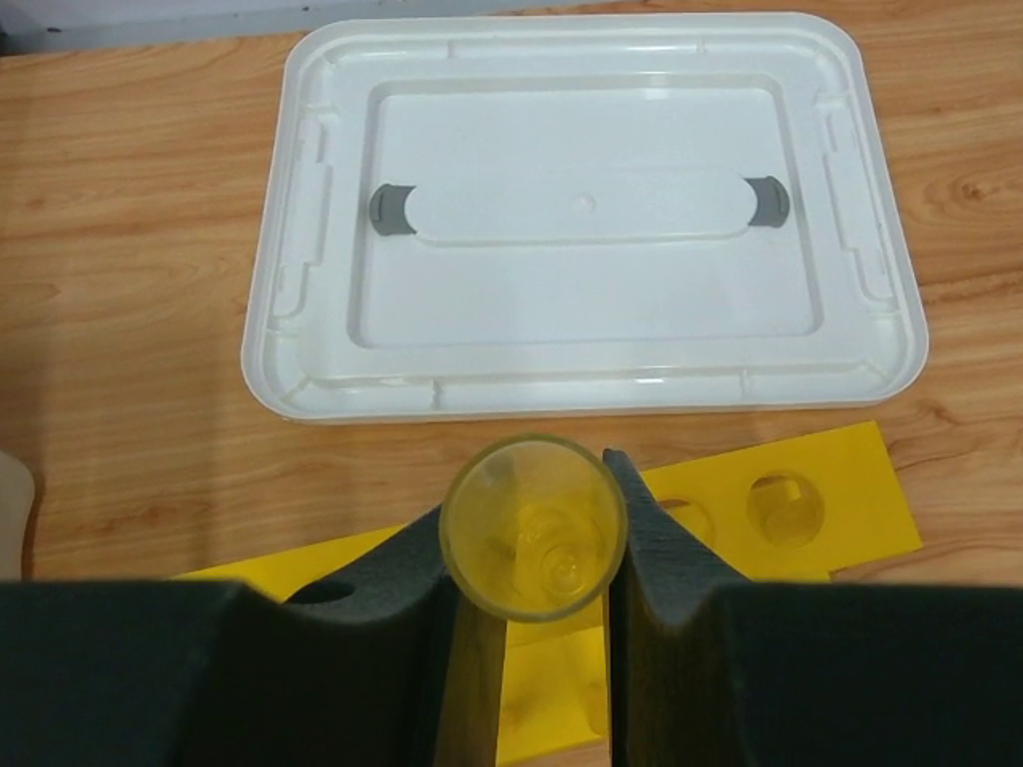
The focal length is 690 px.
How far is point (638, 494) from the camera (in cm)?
11.4
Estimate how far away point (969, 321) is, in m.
0.318
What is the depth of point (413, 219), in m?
0.329
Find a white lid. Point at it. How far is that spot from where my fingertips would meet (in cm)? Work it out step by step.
Where the fingertips would meet: pixel (559, 469), depth: about 14.9 cm
White lid: pixel (614, 171), depth: about 34.1 cm
Forward = object depth - fingertip depth = 34.1 - 14.9 = 19.2 cm
Right of the fingertips: about 2.0 cm
Down from the fingertips: about -12.3 cm
Straight-line distance = sqrt(forward^2 + right^2 + down^2) = sqrt(19.2^2 + 2.0^2 + (-12.3)^2) = 22.9 cm
